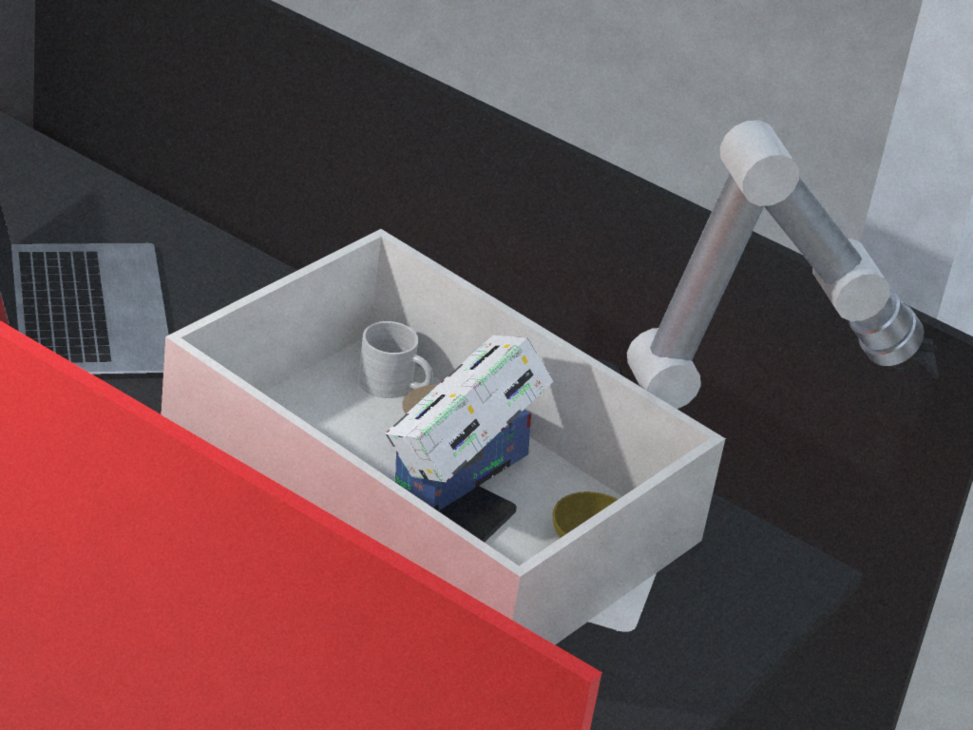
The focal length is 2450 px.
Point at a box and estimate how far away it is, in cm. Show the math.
Position in the image: (469, 408)
Opposite edges: (406, 466), (534, 349)
Apparent size = √((534 - 406)² + (466 - 349)²) = 173 px
Actual size ≈ 22.3 cm
Distance from the camera = focal length · actual size / apparent size = 2450 · 22.3 / 173 = 315.8 cm
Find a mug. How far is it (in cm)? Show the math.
Position in the image: (391, 360)
Opposite edges: (395, 322), (395, 396)
Apparent size = 396 - 322 = 74 px
Actual size ≈ 10.4 cm
Distance from the camera = focal length · actual size / apparent size = 2450 · 10.4 / 74 = 344.3 cm
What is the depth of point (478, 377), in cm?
310.3
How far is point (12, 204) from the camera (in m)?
3.615
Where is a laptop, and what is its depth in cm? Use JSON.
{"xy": [87, 303], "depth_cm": 341.8}
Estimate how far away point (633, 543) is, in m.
3.028
